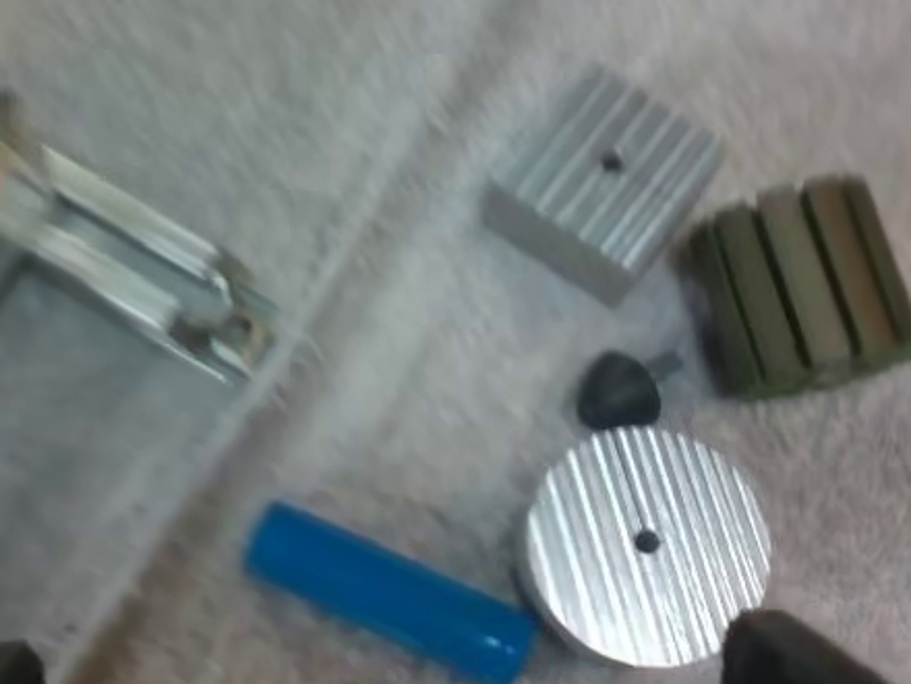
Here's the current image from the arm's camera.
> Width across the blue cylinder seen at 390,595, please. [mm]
about 16 millimetres
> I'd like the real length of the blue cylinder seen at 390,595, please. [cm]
about 6.3 centimetres
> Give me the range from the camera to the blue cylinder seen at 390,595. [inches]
about 10.4 inches
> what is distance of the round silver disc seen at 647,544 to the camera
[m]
about 0.253 metres
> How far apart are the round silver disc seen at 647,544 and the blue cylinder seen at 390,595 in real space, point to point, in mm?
about 54 millimetres
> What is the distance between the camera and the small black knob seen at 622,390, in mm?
about 280 millimetres
